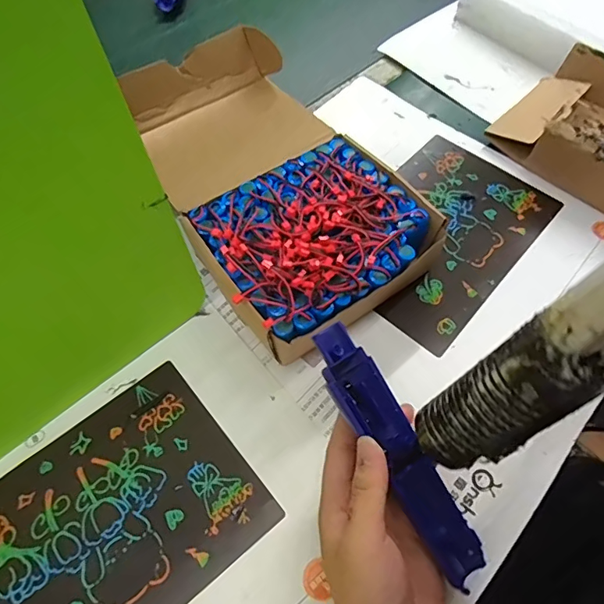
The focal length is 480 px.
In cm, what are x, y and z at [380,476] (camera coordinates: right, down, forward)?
(4.4, 9.7, 26.8)

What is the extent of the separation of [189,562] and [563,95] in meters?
0.543

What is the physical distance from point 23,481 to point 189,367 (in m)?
0.133

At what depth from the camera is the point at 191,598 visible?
29.6 centimetres

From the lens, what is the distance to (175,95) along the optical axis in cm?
46.6

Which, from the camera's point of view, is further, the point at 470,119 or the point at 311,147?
the point at 470,119

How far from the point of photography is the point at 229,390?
365 millimetres

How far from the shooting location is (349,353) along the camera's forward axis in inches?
11.90

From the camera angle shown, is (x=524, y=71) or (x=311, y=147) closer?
(x=311, y=147)

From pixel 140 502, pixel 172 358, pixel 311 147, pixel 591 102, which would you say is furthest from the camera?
pixel 591 102

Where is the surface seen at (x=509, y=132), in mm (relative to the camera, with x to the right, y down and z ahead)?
(207, -170, 482)

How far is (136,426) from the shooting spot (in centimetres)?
35.0

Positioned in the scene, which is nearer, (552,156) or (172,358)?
(172,358)

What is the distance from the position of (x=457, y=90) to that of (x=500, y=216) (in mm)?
174

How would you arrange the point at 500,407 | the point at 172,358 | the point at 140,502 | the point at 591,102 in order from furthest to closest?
the point at 591,102
the point at 172,358
the point at 140,502
the point at 500,407

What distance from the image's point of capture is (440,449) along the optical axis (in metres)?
0.257

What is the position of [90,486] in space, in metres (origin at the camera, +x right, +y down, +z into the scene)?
(-0.144, 0.126, 0.328)

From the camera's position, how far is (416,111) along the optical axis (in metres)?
0.517

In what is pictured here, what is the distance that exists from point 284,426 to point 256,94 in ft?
1.027

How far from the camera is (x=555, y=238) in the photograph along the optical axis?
17.31 inches

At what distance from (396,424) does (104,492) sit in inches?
7.95

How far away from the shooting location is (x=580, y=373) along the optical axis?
0.209 m

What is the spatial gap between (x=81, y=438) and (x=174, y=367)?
8.0 centimetres
